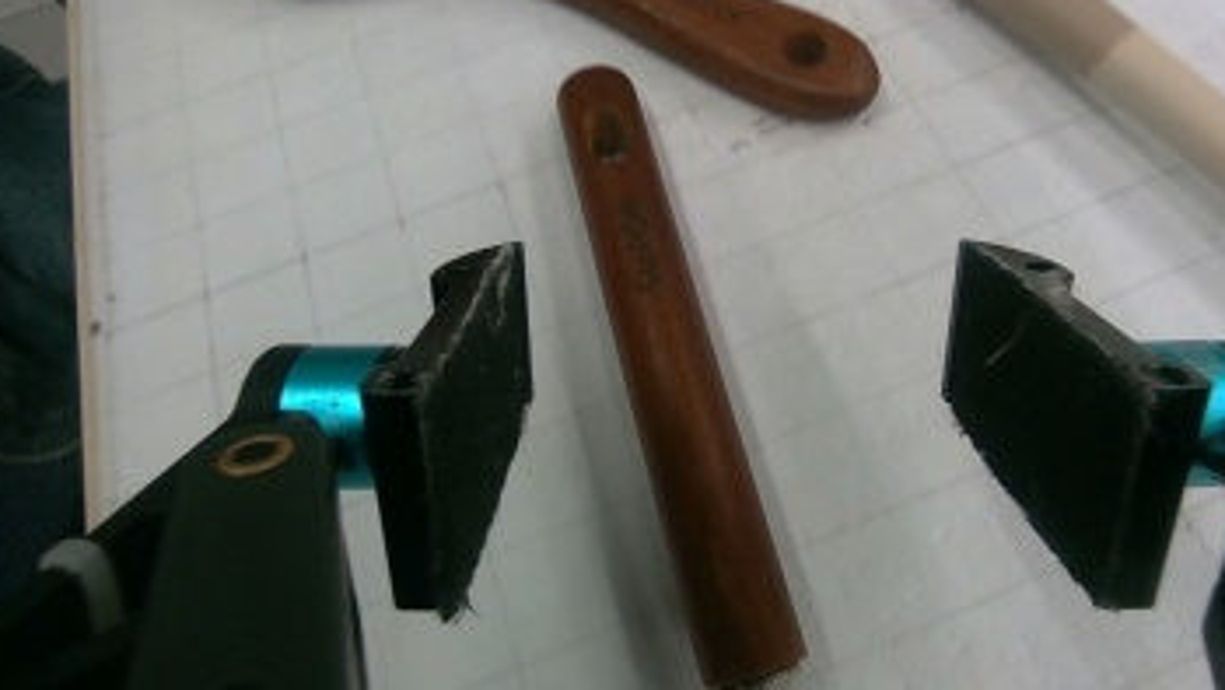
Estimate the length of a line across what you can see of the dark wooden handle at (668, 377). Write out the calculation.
Physical size ≈ 1.7 cm
Endpoints: (629, 389), (716, 363)
Size in pixels = √((716 - 629)² + (389 - 363)²) = 91 px
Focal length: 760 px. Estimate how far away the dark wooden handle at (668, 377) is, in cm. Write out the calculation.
Distance = focal length × physical size / size in pixels = 760 × 1.7 / 91 = 14.2 cm
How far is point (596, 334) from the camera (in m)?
0.159
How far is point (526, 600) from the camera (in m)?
0.139
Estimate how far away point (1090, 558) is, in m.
0.074
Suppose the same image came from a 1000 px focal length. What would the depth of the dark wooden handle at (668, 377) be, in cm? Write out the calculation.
Distance = focal length × physical size / size in pixels = 1000 × 1.7 / 91 = 18.7 cm
